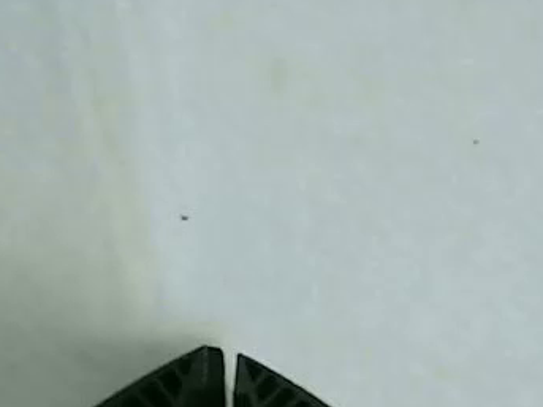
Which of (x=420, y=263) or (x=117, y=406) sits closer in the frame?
(x=117, y=406)

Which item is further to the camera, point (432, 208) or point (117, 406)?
point (432, 208)

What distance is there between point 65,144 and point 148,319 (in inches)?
1.30

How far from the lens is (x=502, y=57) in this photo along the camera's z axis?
143mm

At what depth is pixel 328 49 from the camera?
0.441 feet

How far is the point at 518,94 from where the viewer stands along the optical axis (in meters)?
0.144

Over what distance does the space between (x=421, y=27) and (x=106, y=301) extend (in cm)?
7.7

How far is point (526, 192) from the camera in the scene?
144mm

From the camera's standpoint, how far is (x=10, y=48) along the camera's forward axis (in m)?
0.120

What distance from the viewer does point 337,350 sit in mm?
133

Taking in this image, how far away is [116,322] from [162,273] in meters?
0.012

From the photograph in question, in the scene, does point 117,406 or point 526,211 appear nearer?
point 117,406

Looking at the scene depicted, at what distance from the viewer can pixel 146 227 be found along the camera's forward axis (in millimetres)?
125

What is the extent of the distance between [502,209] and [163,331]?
71 mm

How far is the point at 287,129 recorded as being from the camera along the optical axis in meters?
0.132

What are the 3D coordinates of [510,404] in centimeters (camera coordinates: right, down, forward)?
(4.8, 4.1, 14.2)

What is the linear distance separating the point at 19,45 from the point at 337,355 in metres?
0.078

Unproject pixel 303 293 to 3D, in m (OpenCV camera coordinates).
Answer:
(0.006, 0.017, 0.132)

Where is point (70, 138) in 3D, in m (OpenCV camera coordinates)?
(-0.034, -0.011, 0.122)

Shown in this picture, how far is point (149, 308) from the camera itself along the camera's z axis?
0.409 ft
